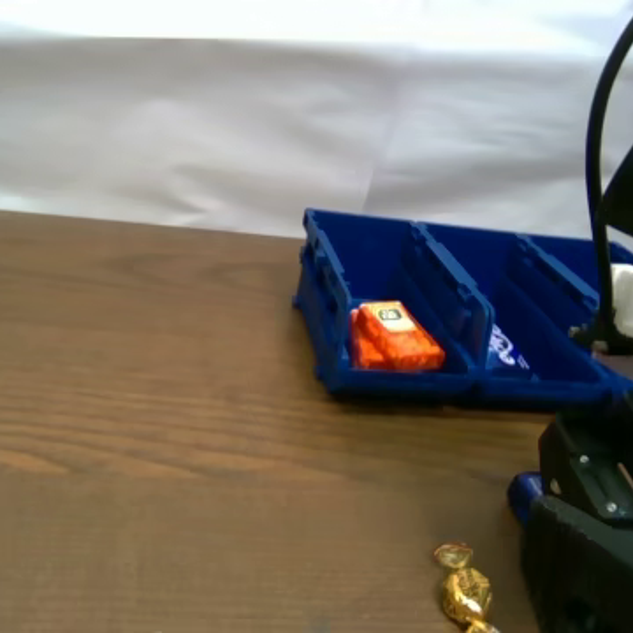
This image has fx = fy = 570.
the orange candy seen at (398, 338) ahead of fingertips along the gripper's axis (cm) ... 28.1
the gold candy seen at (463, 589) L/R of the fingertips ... right
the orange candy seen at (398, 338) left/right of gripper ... right
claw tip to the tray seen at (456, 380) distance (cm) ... 32.1
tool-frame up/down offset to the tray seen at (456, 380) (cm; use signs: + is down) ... 13.4
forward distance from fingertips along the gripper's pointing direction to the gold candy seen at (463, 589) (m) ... 0.124
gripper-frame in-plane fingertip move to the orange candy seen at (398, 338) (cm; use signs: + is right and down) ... 9.5, 11.4
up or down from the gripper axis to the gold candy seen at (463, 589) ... down
